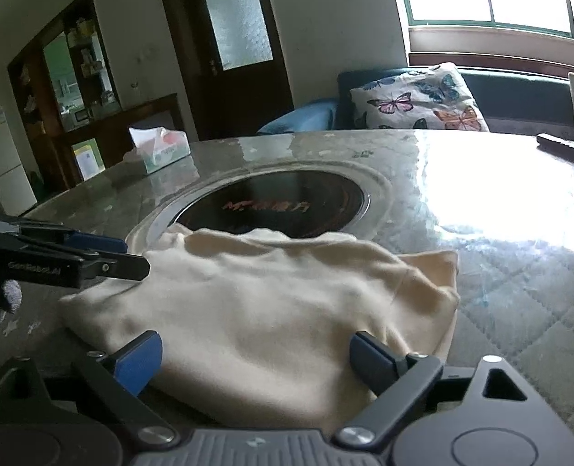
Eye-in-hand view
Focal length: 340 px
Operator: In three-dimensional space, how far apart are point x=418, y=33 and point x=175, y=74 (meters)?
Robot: Measured in 3D, the distance from point x=418, y=33 to point x=175, y=74 is 1.839 m.
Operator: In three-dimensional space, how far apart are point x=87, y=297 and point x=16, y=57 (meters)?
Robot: Measured in 3D, the distance from point x=87, y=297 to point x=16, y=57 is 4.724 m.
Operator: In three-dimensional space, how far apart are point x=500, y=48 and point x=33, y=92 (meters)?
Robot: Measured in 3D, the distance from point x=500, y=48 to point x=33, y=92 is 4.935 m.
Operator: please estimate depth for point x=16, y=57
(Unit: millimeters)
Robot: The z-distance from the camera to point x=16, y=57 is 2845 mm.
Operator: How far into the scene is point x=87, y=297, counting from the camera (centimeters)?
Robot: Point x=87, y=297 has a depth from the camera of 22.9 cm.
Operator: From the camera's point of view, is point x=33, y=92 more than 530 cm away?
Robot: nope
